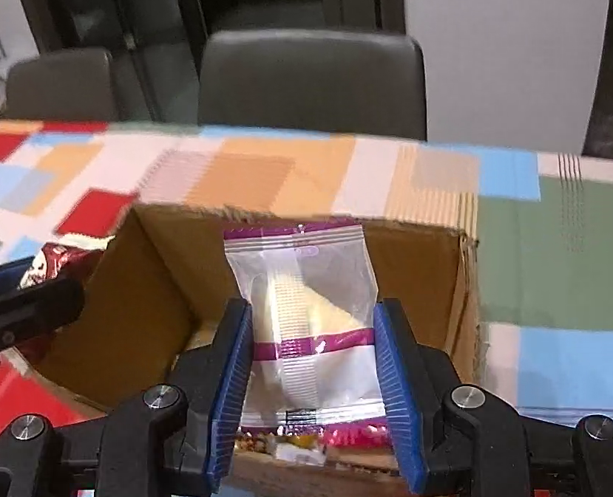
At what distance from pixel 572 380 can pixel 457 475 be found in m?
0.33

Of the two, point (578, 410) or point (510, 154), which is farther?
point (510, 154)

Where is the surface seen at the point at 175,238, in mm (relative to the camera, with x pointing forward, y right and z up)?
(325, -96, 6)

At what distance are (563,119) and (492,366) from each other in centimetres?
120.1

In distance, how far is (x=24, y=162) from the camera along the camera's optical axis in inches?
27.68

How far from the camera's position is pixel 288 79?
657 mm

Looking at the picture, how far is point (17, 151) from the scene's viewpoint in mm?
741

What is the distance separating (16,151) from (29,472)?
88.1 cm

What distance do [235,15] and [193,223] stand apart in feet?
11.07

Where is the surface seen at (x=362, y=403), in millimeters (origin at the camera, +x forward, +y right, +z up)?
(120, 15, -43)

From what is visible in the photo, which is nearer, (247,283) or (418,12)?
(247,283)

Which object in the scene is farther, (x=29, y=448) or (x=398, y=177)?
(x=398, y=177)

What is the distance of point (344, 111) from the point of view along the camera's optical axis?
2.094 feet

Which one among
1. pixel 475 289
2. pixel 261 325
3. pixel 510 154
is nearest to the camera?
pixel 261 325

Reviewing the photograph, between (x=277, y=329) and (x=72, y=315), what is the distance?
90 mm

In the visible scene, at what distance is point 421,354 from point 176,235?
0.26 metres

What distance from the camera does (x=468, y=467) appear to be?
0.07 m

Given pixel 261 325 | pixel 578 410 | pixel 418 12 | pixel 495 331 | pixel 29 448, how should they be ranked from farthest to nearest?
pixel 418 12, pixel 495 331, pixel 578 410, pixel 261 325, pixel 29 448

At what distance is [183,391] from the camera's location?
0.09m

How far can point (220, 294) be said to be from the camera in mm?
369

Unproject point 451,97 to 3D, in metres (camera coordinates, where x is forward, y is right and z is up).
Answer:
(1.309, 0.453, 0.462)

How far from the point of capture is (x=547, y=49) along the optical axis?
1086mm

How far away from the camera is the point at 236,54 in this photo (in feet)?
2.21
